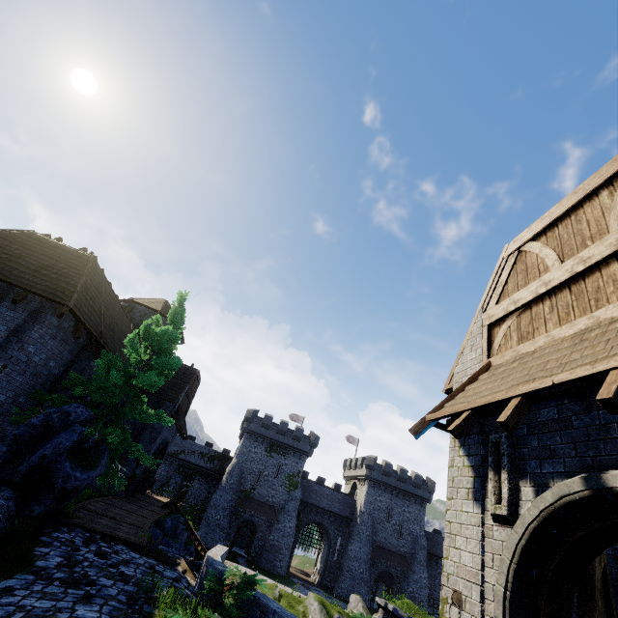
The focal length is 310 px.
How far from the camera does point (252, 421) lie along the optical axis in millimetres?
45969

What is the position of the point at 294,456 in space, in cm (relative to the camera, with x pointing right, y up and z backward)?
(-207, -2179, -4572)

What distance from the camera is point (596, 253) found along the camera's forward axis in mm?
4934

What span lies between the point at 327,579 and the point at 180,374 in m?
39.3

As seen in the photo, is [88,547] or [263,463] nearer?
[88,547]

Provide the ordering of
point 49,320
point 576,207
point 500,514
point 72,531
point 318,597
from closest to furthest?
point 500,514 → point 576,207 → point 72,531 → point 49,320 → point 318,597

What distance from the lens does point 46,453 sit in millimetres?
8805

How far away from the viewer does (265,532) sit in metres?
40.5

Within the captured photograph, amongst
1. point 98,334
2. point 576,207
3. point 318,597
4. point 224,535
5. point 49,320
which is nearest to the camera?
point 576,207

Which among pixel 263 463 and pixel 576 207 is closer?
pixel 576 207

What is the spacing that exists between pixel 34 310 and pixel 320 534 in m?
52.3

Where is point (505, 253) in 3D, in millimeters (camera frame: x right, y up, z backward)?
(4620, 1306, -7266)

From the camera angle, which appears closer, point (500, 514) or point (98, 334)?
point (500, 514)

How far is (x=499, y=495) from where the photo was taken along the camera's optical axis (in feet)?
15.8

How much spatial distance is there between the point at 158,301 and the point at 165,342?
554 inches

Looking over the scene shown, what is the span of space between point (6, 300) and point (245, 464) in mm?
39658

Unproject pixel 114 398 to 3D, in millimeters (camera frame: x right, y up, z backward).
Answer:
(-7512, -3448, -11930)

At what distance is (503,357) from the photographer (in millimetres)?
5965

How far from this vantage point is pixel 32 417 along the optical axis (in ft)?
33.8

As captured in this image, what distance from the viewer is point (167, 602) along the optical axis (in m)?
6.62

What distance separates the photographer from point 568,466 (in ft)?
13.4

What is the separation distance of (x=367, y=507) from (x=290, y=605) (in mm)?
31607

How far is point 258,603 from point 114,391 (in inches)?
351
